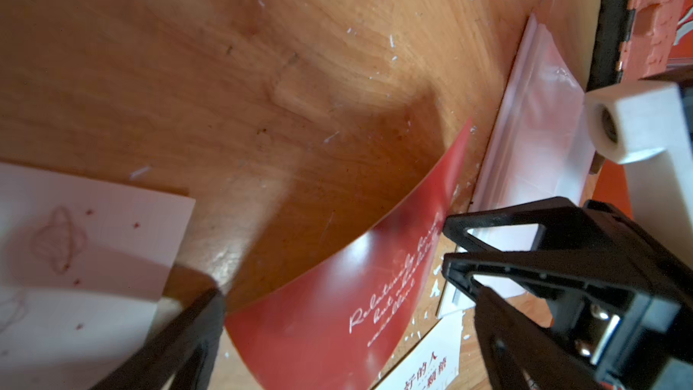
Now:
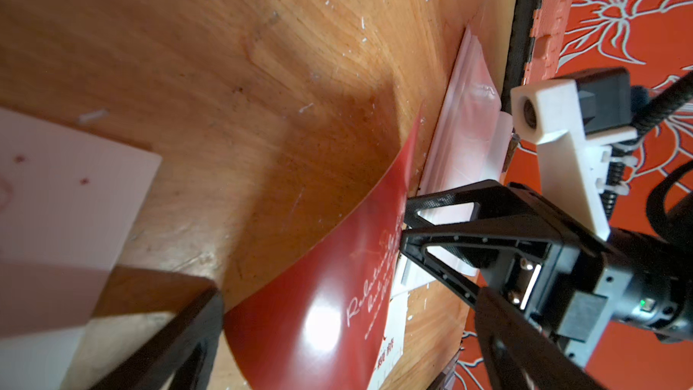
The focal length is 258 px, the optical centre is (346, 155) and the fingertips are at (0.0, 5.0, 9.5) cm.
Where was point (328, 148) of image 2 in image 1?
[358, 172]
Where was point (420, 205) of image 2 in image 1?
[470, 223]
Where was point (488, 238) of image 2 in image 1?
[547, 275]
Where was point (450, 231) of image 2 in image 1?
[500, 261]
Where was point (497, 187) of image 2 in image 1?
[568, 209]
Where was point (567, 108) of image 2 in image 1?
[665, 120]
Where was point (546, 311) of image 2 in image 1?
[628, 373]
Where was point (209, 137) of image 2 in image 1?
[237, 177]
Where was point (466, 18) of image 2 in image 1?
[529, 6]
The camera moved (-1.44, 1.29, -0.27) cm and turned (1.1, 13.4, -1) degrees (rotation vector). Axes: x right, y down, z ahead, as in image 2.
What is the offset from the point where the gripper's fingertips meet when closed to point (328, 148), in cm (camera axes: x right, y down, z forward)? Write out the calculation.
In image 1: (358, 172)
Lens distortion: small
With the camera's turn undone = (358, 172) rotated by (-1.1, -13.4, 1) degrees = (297, 177)
Disparity in x = 297 - 328 = -31 px
Pixels from centre = 297 - 346 = -49 px
Depth = (focal length * move right - pixels from centre * move ahead) / disparity = (258 * (-1.44) - (-49) * (-0.27)) / (-31) = (-371.52 - 13.23) / (-31) = -384.75 / (-31) = 12.4 cm
Right of the camera = (x - centre x) * depth / focal length = (328 - 346) * 12.4 / 258 = -0.9 cm
Down from the camera = (y - centre y) * depth / focal length = (148 - 155) * 12.4 / 258 = -0.3 cm
From the fingertips = (right, down, depth) - fingertips = (-0.9, -0.3, 12.4) - (0.0, 5.0, 9.5) = (-0.9, -5.3, 2.9) cm
Would closing now pinch that exact spot? no
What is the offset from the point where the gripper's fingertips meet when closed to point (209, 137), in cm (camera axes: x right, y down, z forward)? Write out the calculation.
In image 1: (237, 177)
Lens distortion: small
With the camera's turn undone = (237, 177) rotated by (-1.1, -13.4, 1) degrees = (156, 183)
Disparity in x = 156 - 209 = -53 px
Pixels from centre = 156 - 346 = -190 px
Depth = (focal length * move right - pixels from centre * move ahead) / disparity = (258 * (-1.44) - (-190) * (-0.27)) / (-53) = (-371.52 - 51.3) / (-53) = -422.82 / (-53) = 8.0 cm
Right of the camera = (x - centre x) * depth / focal length = (209 - 346) * 8.0 / 258 = -4.2 cm
Down from the camera = (y - centre y) * depth / focal length = (137 - 155) * 8.0 / 258 = -0.6 cm
From the fingertips = (right, down, depth) - fingertips = (-4.2, -0.6, 8.0) - (0.0, 5.0, 9.5) = (-4.2, -5.6, -1.5) cm
Would closing now pinch that exact spot? no
